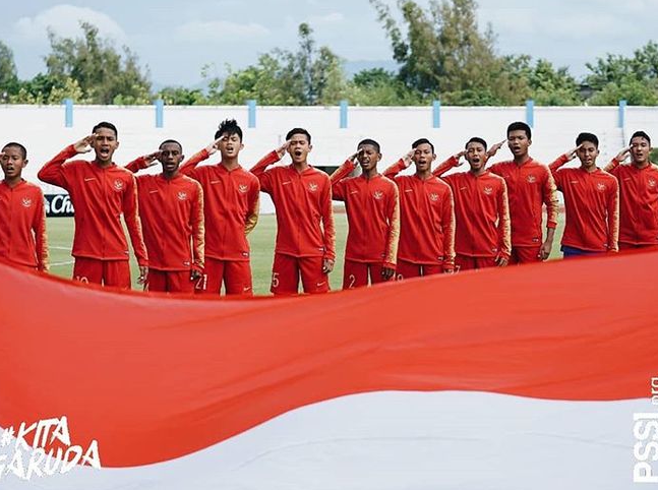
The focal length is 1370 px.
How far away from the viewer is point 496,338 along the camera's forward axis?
4.90 m

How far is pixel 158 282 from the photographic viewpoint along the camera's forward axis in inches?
393

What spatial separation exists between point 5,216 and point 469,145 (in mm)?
3479

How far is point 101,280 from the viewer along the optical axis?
378 inches

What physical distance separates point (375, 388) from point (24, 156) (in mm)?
4659

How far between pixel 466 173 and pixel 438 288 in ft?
18.9

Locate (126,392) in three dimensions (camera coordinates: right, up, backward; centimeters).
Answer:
(-77, -56, -517)

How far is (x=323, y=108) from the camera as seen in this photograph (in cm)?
4898

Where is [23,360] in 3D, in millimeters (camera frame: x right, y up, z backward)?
(-1186, -449, -5306)

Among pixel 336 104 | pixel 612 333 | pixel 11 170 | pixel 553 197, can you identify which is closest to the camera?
pixel 612 333

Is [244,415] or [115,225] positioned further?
[115,225]

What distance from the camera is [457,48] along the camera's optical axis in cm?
7507

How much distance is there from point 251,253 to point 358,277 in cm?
1054

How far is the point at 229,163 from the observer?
1003 cm

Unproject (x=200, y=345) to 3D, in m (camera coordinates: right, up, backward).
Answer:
(-0.49, -0.38, -5.17)

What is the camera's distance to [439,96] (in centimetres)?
6770

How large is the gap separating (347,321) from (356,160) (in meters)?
5.45

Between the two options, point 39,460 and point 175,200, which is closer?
point 39,460

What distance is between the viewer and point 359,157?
1002 cm

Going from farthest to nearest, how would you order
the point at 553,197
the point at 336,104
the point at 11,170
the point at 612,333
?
the point at 336,104
the point at 553,197
the point at 11,170
the point at 612,333

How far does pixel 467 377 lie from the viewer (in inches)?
192

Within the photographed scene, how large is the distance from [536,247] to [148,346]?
6.26 m
